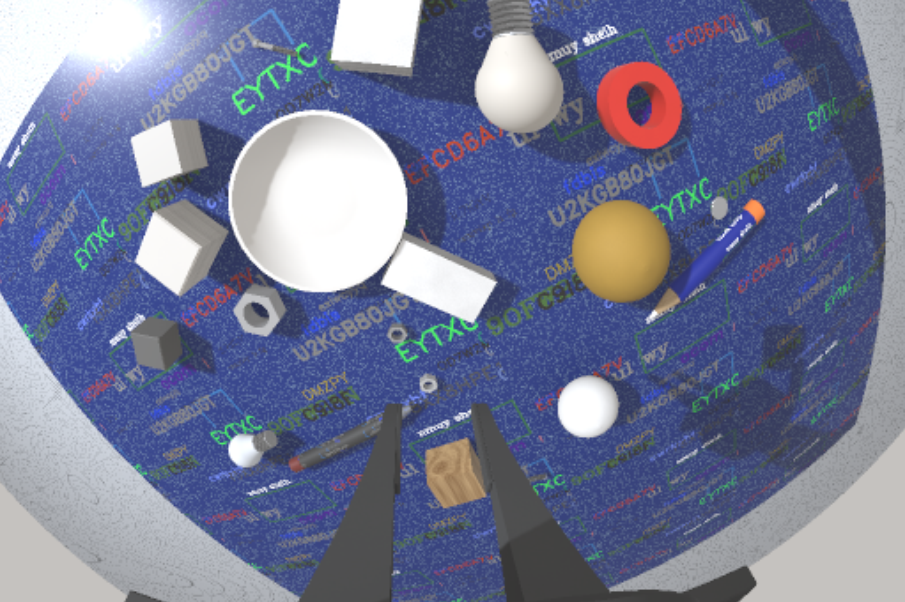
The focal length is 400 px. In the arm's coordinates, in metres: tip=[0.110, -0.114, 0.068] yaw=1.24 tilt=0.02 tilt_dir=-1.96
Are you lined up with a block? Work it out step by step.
Block: at (438, 278)
Spot straight below the gripper: (427, 259)
Offset right in the image ≈ 0.008 m
Offset up in the image ≈ -0.013 m
Image right, in the arm's axes = (cos(yaw), sin(yaw)) = (cos(1.24), sin(1.24)) = (0.325, 0.946)
Image up, in the arm's axes = (-sin(yaw), cos(yaw)) = (-0.946, 0.325)
Move = offset right × image right + offset up × image up = 0.008 × (0.325, 0.946) + (-0.013) × (-0.946, 0.325) = (0.015, 0.003) m
Goal = tip + move = (0.110, -0.114) + (0.015, 0.003) = (0.125, -0.111) m
Length of the move = √(0.015² + 0.003²) = 0.015 m
Lined up (within 0.02 m)? 0.015 < 0.02, so yes
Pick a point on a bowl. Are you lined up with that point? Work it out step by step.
Bowl: at (317, 200)
Spot straight below the gripper: (427, 259)
Offset right in the image ≈ -0.072 m
Offset up in the image ≈ 0.035 m
Image right, in the arm's axes = (cos(yaw), sin(yaw)) = (cos(1.24), sin(1.24)) = (0.325, 0.946)
Image up, in the arm's axes = (-sin(yaw), cos(yaw)) = (-0.946, 0.325)
Move = offset right × image right + offset up × image up = -0.072 × (0.325, 0.946) + 0.035 × (-0.946, 0.325) = (-0.057, -0.057) m
Goal = tip + move = (0.110, -0.114) + (-0.057, -0.057) = (0.053, -0.171) m
Length of the move = √((-0.057)² + (-0.057)²) = 0.081 m
Lined up (within 0.02 m)? 0.081 ≥ 0.02, so no
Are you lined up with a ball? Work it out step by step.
Ball: at (620, 250)
Spot straight below the gripper: (427, 259)
Offset right in the image ≈ 0.110 m
Offset up in the image ≈ 0.022 m
Image right, in the arm's axes = (cos(yaw), sin(yaw)) = (cos(1.24), sin(1.24)) = (0.325, 0.946)
Image up, in the arm's axes = (-sin(yaw), cos(yaw)) = (-0.946, 0.325)
Move = offset right × image right + offset up × image up = 0.110 × (0.325, 0.946) + 0.022 × (-0.946, 0.325) = (0.015, 0.111) m
Goal = tip + move = (0.110, -0.114) + (0.015, 0.111) = (0.125, -0.003) m
Length of the move = √(0.015² + 0.111²) = 0.112 m
Lined up (within 0.02 m)? 0.112 ≥ 0.02, so no
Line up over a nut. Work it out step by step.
Nut: at (397, 339)
Spot straight below the gripper: (427, 259)
Offset right in the image ≈ -0.020 m
Offset up in the image ≈ -0.067 m
Image right, in the arm's axes = (cos(yaw), sin(yaw)) = (cos(1.24), sin(1.24)) = (0.325, 0.946)
Image up, in the arm's axes = (-sin(yaw), cos(yaw)) = (-0.946, 0.325)
Move = offset right × image right + offset up × image up = -0.020 × (0.325, 0.946) + (-0.067) × (-0.946, 0.325) = (0.057, -0.041) m
Goal = tip + move = (0.110, -0.114) + (0.057, -0.041) = (0.167, -0.155) m
Length of the move = √(0.057² + (-0.041)²) = 0.070 m
Already lined up (within 0.02 m)? 0.070 ≥ 0.02, so no
